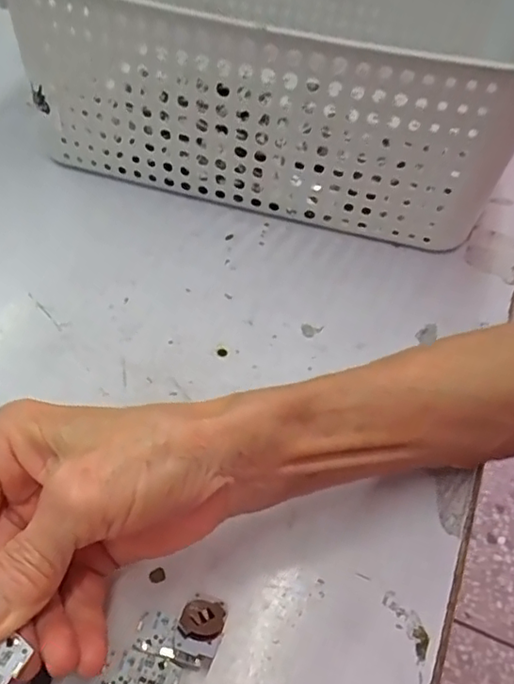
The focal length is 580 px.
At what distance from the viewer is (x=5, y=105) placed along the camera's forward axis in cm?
49.5

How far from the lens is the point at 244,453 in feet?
0.669

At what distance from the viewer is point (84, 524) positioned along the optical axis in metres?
0.168

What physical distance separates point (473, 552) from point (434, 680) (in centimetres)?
102.0

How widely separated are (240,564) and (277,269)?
0.684ft

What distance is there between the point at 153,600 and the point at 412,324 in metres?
0.233

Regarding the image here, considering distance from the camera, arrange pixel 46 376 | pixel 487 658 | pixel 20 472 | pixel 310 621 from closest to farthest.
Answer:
pixel 20 472, pixel 310 621, pixel 46 376, pixel 487 658

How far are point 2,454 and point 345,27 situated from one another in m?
0.531

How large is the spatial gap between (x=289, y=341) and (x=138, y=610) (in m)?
0.179

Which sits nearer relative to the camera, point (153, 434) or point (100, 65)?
point (153, 434)

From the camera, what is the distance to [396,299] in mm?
398

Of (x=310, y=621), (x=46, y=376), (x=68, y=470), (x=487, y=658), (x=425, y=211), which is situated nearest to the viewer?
(x=68, y=470)

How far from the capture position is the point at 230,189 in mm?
424

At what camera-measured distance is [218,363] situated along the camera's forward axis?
1.094 feet

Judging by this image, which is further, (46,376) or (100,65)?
(100,65)

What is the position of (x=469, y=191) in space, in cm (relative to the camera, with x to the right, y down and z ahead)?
(12.8, -9.0, 38.2)

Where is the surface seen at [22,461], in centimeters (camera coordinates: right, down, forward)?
(-8.1, 4.1, 19.0)

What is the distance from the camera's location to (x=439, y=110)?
349 millimetres

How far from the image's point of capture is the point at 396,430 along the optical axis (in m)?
0.242

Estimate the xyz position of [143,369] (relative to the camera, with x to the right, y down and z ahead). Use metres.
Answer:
(-0.064, 0.016, 0.321)

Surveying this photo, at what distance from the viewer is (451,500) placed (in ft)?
0.946

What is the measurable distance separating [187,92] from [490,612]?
105.0 centimetres

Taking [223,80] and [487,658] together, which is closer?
[223,80]
